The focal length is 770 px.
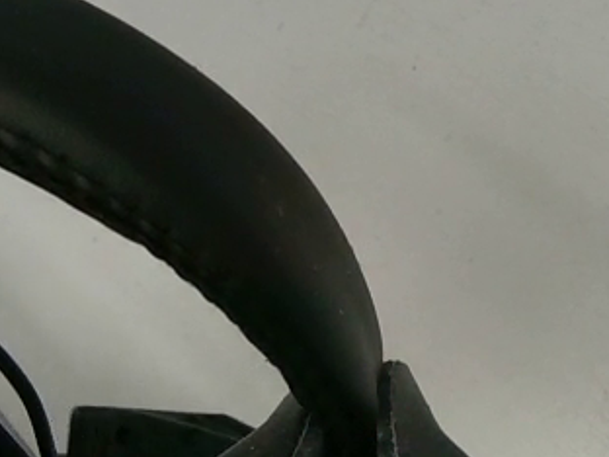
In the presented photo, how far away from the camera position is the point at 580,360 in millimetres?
431

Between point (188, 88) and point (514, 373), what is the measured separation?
1.274ft

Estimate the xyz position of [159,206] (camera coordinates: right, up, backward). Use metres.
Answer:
(-0.016, 0.002, -0.088)

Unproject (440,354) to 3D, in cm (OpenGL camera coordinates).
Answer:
(8.4, -7.8, -46.2)

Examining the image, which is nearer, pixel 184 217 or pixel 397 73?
pixel 184 217

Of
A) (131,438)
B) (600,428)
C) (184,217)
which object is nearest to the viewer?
(184,217)

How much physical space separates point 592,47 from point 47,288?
42.3 cm

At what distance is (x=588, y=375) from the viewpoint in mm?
426

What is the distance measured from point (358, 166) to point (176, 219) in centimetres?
44.7

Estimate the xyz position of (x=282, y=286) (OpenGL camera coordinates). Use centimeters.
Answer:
(-0.3, -0.7, -9.5)

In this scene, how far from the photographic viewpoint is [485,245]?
47.8 cm

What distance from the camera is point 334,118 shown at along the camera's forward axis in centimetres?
55.2

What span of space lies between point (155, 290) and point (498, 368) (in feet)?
0.816

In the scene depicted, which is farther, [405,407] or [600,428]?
[600,428]

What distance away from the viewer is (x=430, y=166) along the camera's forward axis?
512 millimetres

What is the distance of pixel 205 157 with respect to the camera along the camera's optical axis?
0.300ft

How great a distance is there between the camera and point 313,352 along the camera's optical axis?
10.0 centimetres

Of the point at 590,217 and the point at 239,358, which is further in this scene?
the point at 239,358

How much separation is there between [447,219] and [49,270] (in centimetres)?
30.1

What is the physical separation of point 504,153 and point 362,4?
0.548 ft

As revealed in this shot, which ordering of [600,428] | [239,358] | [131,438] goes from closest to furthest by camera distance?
[131,438]
[600,428]
[239,358]

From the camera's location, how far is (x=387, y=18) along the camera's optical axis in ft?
1.860

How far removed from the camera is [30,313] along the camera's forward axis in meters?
0.584
